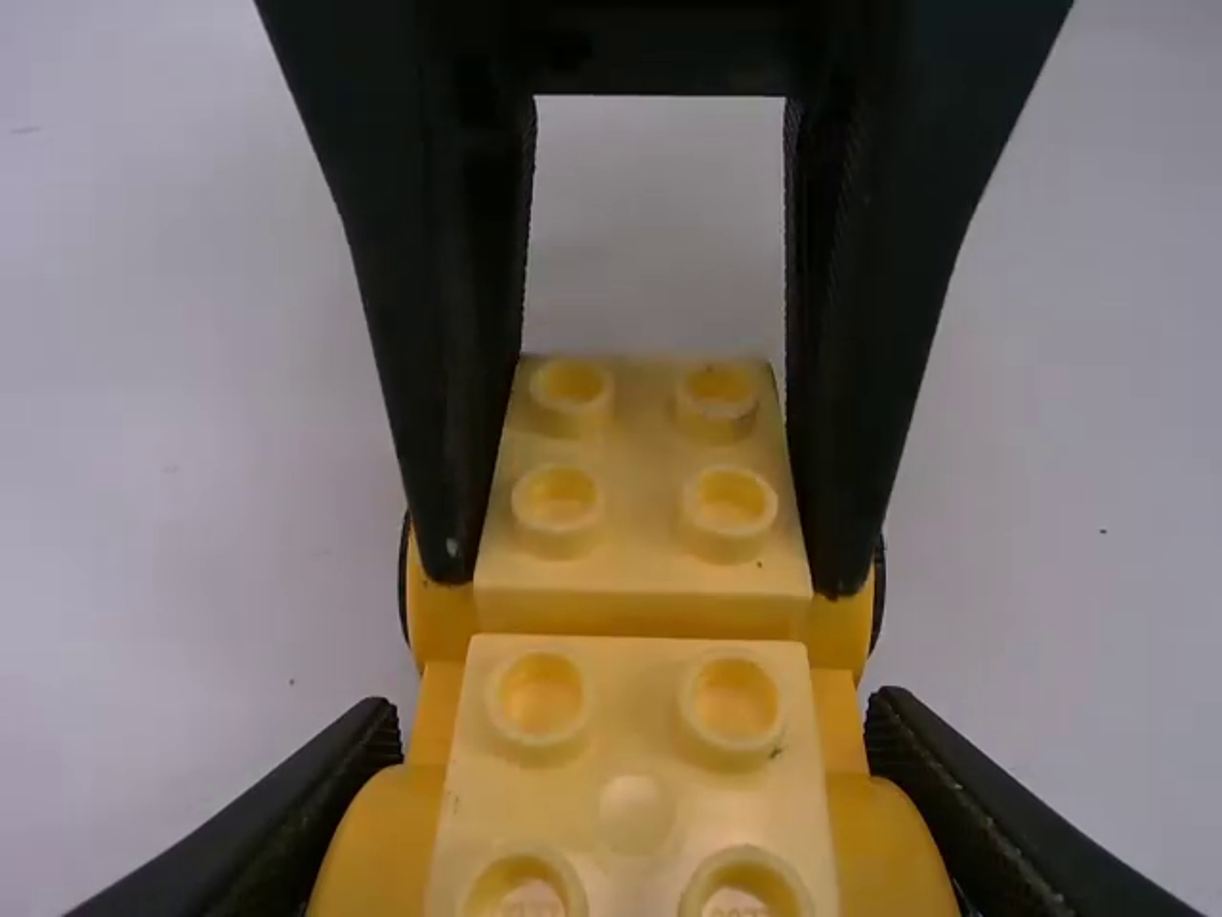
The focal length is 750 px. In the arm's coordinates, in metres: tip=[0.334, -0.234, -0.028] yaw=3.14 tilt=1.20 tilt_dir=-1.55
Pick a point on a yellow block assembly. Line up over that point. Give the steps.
Yellow block assembly: pixel (640, 690)
Spot straight below the gripper: (631, 736)
Error right in the image: about 0.003 m
Error up in the image: about -0.008 m (measured in the arm's xy plane; from this camera angle, the point appears above the landing spot)
Image right, in the arm's axes = (cos(yaw), sin(yaw)) = (cos(3.14), sin(3.14)) = (-1.000, 0.002)
Image up, in the arm's axes = (-sin(yaw), cos(yaw)) = (-0.002, -1.000)
Move = error right * image right + error up * image up = 0.003 * (-1.000, 0.002) + (-0.008) * (-0.002, -1.000) = (-0.003, 0.008) m
New position = tip + move = (0.334, -0.234) + (-0.003, 0.008) = (0.331, -0.226) m
Length of the move = sqrt((-0.003)^2 + 0.008^2) = 0.009 m
Lined up to begin with (within 0.02 m)? 0.009 < 0.02, so yes
